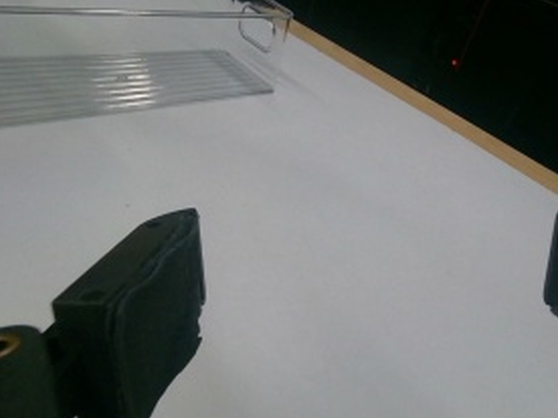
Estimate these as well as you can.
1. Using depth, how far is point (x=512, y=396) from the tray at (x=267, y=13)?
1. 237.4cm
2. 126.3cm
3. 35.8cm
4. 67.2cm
3. 35.8cm
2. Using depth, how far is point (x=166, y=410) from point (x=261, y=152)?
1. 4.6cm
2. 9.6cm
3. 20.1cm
3. 20.1cm
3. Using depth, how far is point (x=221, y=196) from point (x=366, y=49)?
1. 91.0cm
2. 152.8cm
2. 152.8cm
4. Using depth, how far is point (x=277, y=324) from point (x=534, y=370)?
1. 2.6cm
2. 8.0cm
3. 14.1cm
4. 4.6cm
3. 14.1cm
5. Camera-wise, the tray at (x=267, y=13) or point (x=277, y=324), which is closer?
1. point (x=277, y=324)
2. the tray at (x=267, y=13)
1. point (x=277, y=324)
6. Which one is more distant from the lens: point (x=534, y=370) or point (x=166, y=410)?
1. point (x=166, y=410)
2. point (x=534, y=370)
2. point (x=534, y=370)
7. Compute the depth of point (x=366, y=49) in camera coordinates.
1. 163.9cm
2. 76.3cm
1. 163.9cm
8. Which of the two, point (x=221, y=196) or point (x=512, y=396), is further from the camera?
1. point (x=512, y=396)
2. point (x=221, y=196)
2. point (x=221, y=196)
